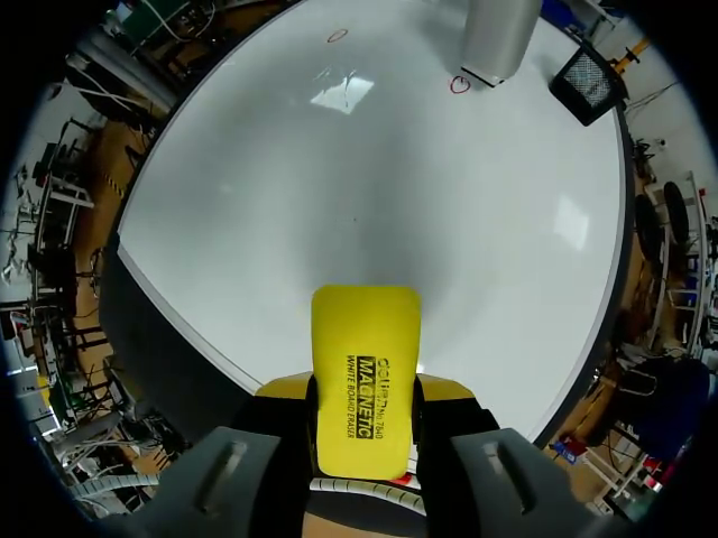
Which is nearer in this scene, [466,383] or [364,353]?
[364,353]

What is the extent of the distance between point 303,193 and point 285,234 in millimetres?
36

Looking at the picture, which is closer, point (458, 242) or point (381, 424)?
point (381, 424)

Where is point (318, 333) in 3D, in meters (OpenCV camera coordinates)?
(-0.020, 0.025, 0.096)

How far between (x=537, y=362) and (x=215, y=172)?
35.4 centimetres

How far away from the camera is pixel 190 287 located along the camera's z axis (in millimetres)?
181

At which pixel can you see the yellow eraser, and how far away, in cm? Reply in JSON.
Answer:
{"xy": [367, 376], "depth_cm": 9.2}

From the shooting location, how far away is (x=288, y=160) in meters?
0.176

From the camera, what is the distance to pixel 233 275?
178 millimetres

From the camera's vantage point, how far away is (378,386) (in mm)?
91

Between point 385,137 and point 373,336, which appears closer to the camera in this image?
point 373,336

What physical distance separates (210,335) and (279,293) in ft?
0.287

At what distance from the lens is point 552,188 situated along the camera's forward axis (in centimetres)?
16.4

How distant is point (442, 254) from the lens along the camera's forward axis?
0.170m

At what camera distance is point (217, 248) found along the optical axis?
180mm

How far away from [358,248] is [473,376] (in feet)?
0.460

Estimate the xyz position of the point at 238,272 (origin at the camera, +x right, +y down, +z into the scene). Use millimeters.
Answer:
(-106, -1, 178)

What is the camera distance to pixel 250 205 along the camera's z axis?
178mm
